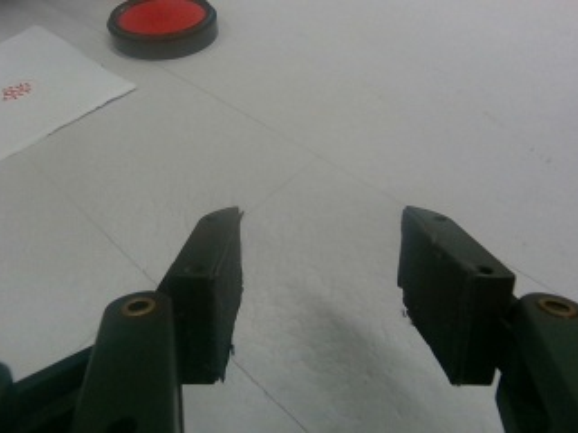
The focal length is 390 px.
Not the pixel distance, the real one: how far is the point at (x=392, y=403) from the point at (x=378, y=215)? (in centimeters) Number only. 7.2
Compare the depth of the point at (x=307, y=184) and the point at (x=362, y=414); which is closer to the camera? point at (x=362, y=414)
How far off is the point at (x=199, y=127) from the point at (x=324, y=51)? (in centimeters) Number only. 10.2
i need the depth for the point at (x=569, y=67)
(in centimeters) Number only. 23.5
need distance the point at (x=569, y=67) to the point at (x=307, y=184)
(in centimeters) Number only. 18.9
